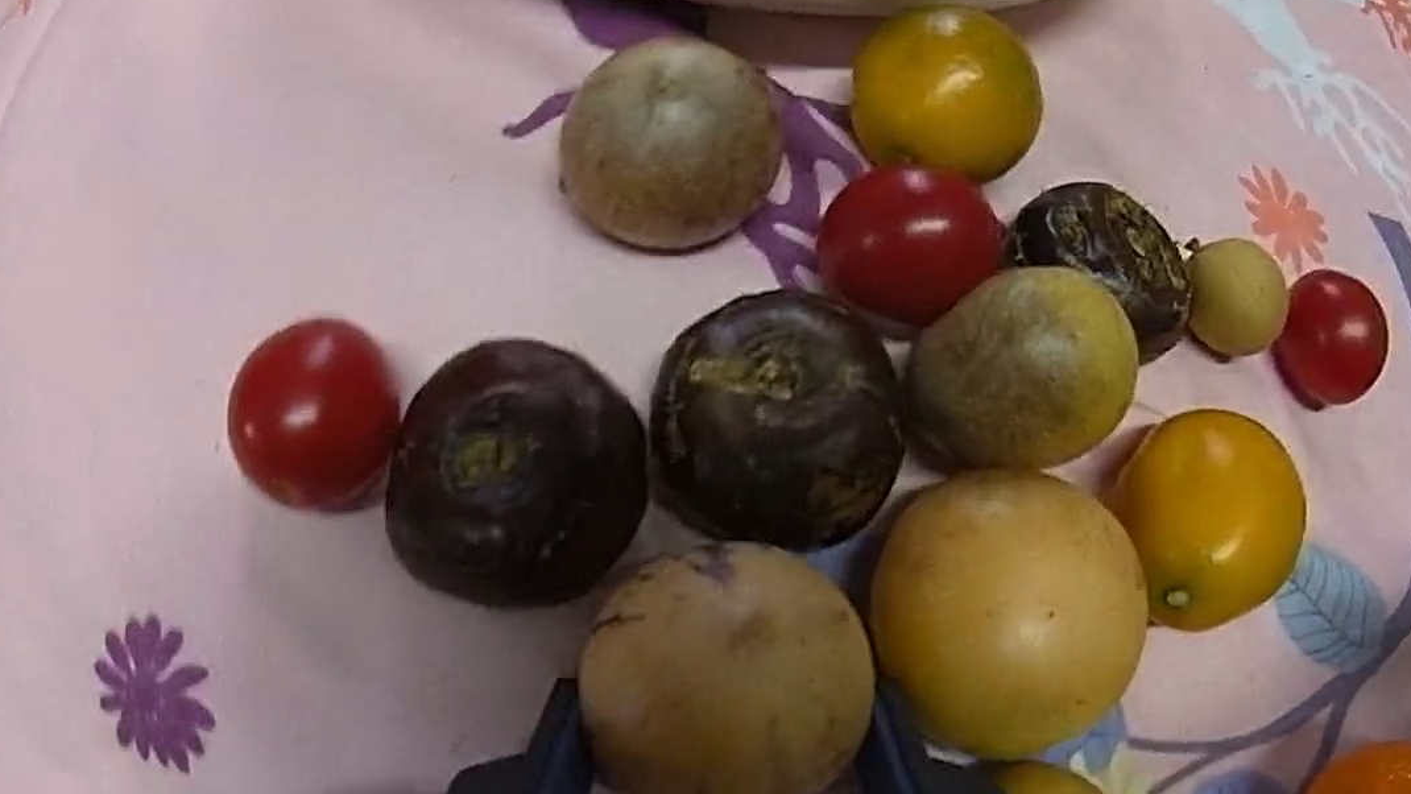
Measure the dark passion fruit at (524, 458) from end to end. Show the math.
True span ≈ 4.0 cm
Edges: (487, 604), (554, 346)
Apparent span = sqrt((554 - 487)^2 + (604 - 346)^2) = 267 px
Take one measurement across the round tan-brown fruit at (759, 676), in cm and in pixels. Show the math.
True span ≈ 4.0 cm
Edges: (586, 726), (868, 646)
Apparent span = sqrt((868 - 586)^2 + (726 - 646)^2) = 293 px
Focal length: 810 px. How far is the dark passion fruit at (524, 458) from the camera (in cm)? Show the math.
Distance from the camera = focal length * true span / apparent span = 810 * 4.0 / 267 = 12.1 cm
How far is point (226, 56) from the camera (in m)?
0.149
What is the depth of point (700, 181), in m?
0.131
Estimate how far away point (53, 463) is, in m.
0.119
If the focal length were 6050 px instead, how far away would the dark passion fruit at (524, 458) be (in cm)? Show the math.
Distance from the camera = focal length * true span / apparent span = 6050 * 4.0 / 267 = 90.6 cm
